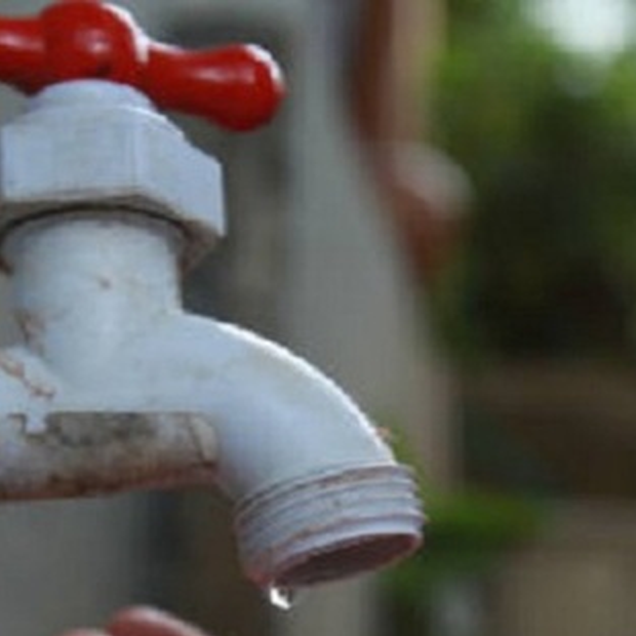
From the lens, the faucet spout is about 41.3 centimeters away.
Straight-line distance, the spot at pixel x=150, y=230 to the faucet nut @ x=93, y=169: 2.0 centimeters.
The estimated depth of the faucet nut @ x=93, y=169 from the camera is 40.6 centimeters.
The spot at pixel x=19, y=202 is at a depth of 40.8 centimeters.
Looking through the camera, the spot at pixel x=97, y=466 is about 41.1 centimeters away.
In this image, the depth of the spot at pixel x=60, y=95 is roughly 41.5 centimeters.
